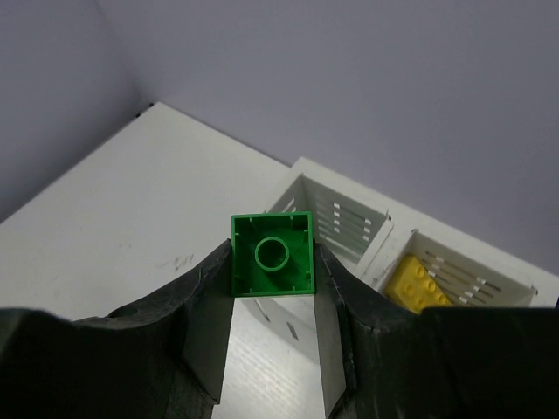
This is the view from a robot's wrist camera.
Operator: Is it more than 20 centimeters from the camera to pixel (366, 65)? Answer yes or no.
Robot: yes
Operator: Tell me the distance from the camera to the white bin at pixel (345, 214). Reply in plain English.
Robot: From the lens, the white bin at pixel (345, 214) is about 26.8 centimeters away.
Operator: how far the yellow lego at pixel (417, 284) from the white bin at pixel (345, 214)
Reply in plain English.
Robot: Straight-line distance, the yellow lego at pixel (417, 284) to the white bin at pixel (345, 214): 7.3 centimeters.
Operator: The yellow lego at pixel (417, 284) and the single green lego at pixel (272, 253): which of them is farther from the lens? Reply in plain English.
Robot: Given the yellow lego at pixel (417, 284) and the single green lego at pixel (272, 253), the farther one from the lens is the yellow lego.
